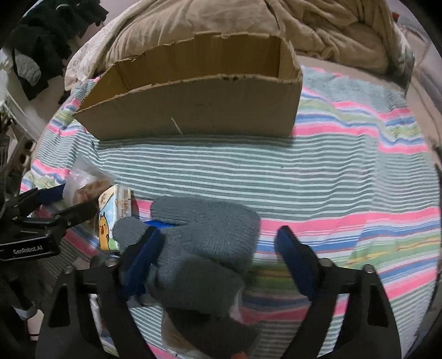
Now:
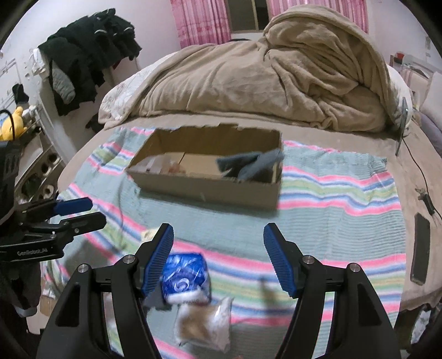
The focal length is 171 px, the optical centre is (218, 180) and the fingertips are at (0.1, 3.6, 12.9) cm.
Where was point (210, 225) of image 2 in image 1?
[194, 168]
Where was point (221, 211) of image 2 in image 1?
[209, 144]
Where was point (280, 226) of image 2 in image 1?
[302, 160]
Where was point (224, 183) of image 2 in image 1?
[208, 87]
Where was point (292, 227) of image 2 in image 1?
[321, 161]
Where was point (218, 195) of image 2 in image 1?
[202, 119]
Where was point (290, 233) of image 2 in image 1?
[320, 170]
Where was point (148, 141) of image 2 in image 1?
[104, 77]
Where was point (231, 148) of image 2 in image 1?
[214, 66]
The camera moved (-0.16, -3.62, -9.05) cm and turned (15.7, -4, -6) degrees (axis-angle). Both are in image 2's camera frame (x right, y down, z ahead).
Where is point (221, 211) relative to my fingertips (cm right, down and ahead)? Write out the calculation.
In image 1: (209, 144)
Lens distortion: small
Corrected for the turn = (209, 144) rotated by (-15.7, 4, 6) degrees = (222, 191)
Disparity in y = 191 − 211 = -20 px
Pixels from centre = 191 − 180 = 11 px
Depth = (focal length × move down − pixels from centre × move ahead) ÷ disparity = (171 × (-3.62) − 11 × (-9.05)) ÷ (-20) = (-619.02 − (-99.55)) ÷ (-20) = -519.47 ÷ (-20) = 26.0 cm
Right of the camera = (x − centre x) × depth ÷ focal length = (221 − 218) × 26.0 ÷ 171 = 0.5 cm
Down from the camera = (y − centre y) × depth ÷ focal length = (211 − 180) × 26.0 ÷ 171 = 4.7 cm
Offset = (right, down, depth) − fingertips = (0.5, 4.7, 26.0) − (0.1, 3.6, 12.9) = (0.4, 1.1, 13.1) cm
Between the fingers? no
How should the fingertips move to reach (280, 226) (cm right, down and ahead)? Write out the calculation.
In image 1: (302, 160)
Lens distortion: small
Corrected for the turn = (302, 160) rotated by (-15.7, 4, 6) degrees = (318, 217)
Disparity in x = 318 − 280 = 38 px
Pixels from centre = 318 − 218 = 100 px
Depth = (focal length × move right − pixels from centre × move ahead) ÷ disparity = (171 × (-0.16) − 100 × (-9.05)) ÷ 38 = (-27.36 − (-905)) ÷ 38 = 877.64 ÷ 38 = 23.1 cm
Right of the camera ≈ 9.1 cm
Down from the camera ≈ 6.6 cm
Offset = (right, down, depth) − fingertips = (9.1, 6.6, 23.1) − (0.1, 3.6, 12.9) = (9.0, 3.0, 10.2) cm
Between the fingers? no
